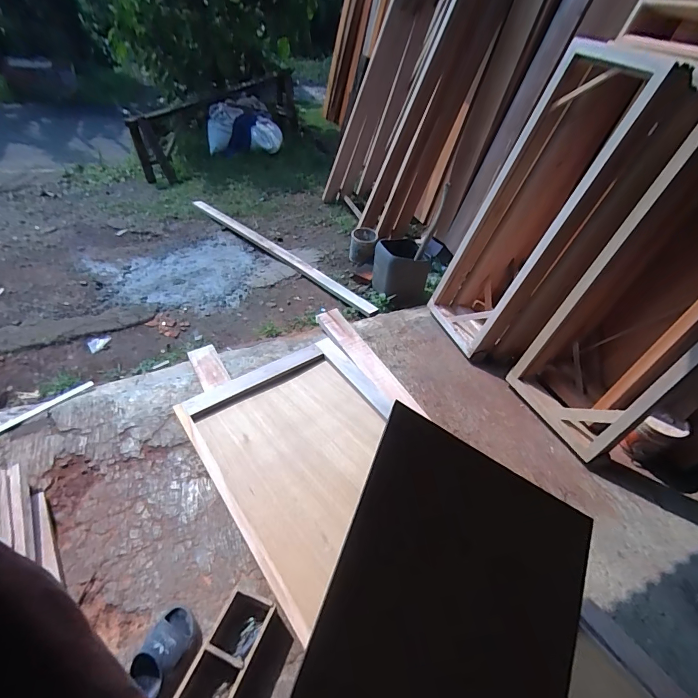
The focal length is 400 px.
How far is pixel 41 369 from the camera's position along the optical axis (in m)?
1.81

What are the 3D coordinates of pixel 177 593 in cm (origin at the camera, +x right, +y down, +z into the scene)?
(-50.5, 72.1, 116.7)

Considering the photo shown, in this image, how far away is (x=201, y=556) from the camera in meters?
1.24

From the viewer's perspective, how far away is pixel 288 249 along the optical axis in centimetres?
284.2

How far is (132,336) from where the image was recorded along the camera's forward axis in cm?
200.4

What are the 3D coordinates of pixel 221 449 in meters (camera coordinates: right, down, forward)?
(-0.468, 0.369, 1.457)

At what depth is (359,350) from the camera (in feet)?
6.14

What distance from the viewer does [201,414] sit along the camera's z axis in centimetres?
151.4

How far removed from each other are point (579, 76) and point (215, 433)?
202.4cm

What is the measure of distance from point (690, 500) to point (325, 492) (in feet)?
4.55

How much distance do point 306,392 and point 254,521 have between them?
562 millimetres

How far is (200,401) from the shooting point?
5.106ft

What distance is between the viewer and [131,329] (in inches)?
79.98

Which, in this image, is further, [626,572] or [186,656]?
[626,572]

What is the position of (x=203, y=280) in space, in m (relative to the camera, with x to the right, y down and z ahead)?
(-0.901, -0.426, 2.447)

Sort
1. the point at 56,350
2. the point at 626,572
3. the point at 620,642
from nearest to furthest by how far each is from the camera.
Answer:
the point at 620,642
the point at 626,572
the point at 56,350

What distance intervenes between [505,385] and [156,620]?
1578mm

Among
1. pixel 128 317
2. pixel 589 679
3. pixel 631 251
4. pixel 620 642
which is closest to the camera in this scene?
pixel 589 679

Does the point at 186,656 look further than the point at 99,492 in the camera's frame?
No

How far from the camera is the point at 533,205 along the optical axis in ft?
6.33

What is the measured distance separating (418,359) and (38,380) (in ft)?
5.70

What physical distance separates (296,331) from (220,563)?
119.7cm
